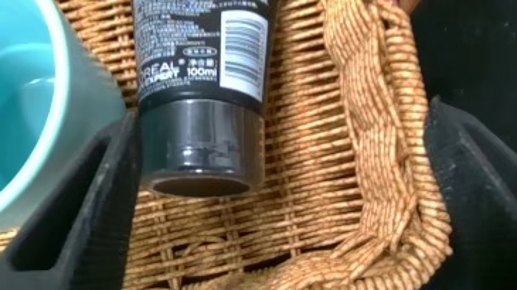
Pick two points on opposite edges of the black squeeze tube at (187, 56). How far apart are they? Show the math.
Physical size ≈ 5.3 cm
Endpoints: (136, 57), (270, 55)
Size in pixels = √((270 - 136)² + (57 - 55)²) = 134 px
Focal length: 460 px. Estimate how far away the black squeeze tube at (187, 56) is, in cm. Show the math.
Depth = focal length · physical size / size in pixels = 460 · 5.3 / 134 = 18.2 cm
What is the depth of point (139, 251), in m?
0.200
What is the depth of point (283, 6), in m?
0.215
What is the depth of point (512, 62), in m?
0.221
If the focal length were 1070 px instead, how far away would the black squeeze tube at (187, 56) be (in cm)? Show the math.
Depth = focal length · physical size / size in pixels = 1070 · 5.3 / 134 = 42.3 cm
